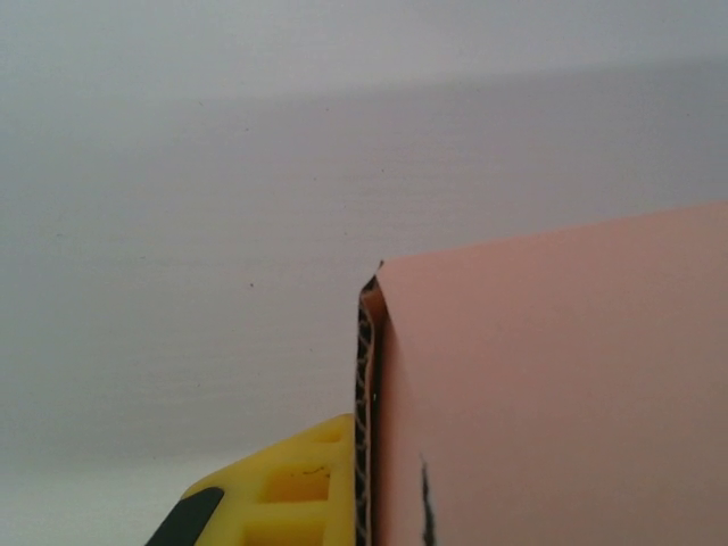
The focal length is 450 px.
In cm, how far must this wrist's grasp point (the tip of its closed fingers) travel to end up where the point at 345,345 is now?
4.8

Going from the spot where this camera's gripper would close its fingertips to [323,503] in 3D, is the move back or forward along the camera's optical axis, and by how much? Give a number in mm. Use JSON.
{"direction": "back", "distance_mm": 32}

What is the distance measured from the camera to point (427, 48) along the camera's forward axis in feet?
0.530

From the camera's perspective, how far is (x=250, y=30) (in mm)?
158

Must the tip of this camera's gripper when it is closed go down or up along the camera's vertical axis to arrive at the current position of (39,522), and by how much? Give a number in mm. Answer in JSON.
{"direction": "down", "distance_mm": 35}

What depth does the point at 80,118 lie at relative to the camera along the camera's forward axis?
14.7 cm

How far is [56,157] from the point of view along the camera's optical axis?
14.4 centimetres

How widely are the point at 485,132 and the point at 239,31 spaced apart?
0.310 ft

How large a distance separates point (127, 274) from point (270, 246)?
0.147 ft

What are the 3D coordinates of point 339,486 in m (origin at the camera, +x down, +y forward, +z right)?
(0.032, 0.066, -0.003)

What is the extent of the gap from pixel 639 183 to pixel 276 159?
12.7 centimetres

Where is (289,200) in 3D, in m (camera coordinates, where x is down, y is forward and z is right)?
(-0.024, 0.147, -0.023)

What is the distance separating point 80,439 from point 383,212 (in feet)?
0.375

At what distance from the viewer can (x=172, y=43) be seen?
155 millimetres

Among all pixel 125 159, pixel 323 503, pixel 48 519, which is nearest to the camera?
pixel 323 503

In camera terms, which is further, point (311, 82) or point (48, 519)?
point (311, 82)

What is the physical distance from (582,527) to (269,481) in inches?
1.69

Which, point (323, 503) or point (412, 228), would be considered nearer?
point (323, 503)

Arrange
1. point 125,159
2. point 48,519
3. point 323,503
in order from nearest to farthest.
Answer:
point 323,503 → point 48,519 → point 125,159

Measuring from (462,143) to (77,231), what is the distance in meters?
0.130

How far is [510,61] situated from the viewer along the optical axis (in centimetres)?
16.3

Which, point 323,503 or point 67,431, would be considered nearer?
point 323,503

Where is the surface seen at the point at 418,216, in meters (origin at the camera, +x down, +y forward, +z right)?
(-0.019, 0.148, 0.019)

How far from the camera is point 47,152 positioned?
144 millimetres

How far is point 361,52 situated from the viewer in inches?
6.27

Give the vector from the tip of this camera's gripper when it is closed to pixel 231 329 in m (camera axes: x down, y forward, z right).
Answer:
(-0.017, 0.044, -0.042)

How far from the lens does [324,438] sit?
0.262 ft
